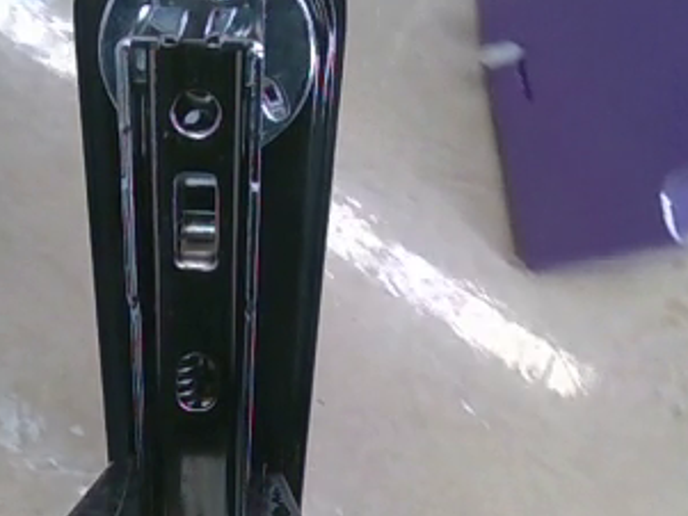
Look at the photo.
- the spot at pixel (x=437, y=384) z-depth: 28.1 centimeters
- the spot at pixel (x=275, y=119) camera depth: 12.2 centimeters
- range to the spot at pixel (x=241, y=117): 11.4 centimeters
- nearer item, the spot at pixel (x=650, y=466) vs the spot at pixel (x=138, y=455): The spot at pixel (x=138, y=455)
- estimated depth of the spot at pixel (x=483, y=448): 28.6 centimeters
- camera-to-spot at pixel (x=449, y=74) distance: 27.5 centimeters
- the spot at pixel (x=138, y=455) / the spot at pixel (x=483, y=448) distance: 17.5 centimeters
- spatial distance the spot at pixel (x=449, y=74) to the spot at pixel (x=650, y=466): 14.5 centimeters
